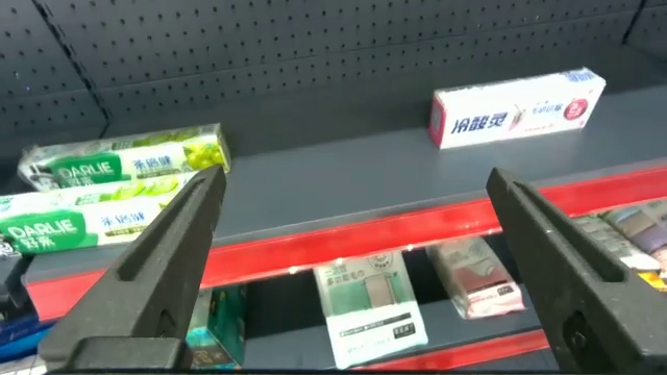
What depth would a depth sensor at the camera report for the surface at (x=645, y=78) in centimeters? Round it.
49 cm
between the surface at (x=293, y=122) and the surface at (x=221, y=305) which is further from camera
the surface at (x=221, y=305)
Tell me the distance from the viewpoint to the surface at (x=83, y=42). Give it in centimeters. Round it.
49 cm
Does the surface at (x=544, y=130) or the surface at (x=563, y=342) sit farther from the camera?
the surface at (x=544, y=130)
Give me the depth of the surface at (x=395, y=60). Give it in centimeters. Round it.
55 cm
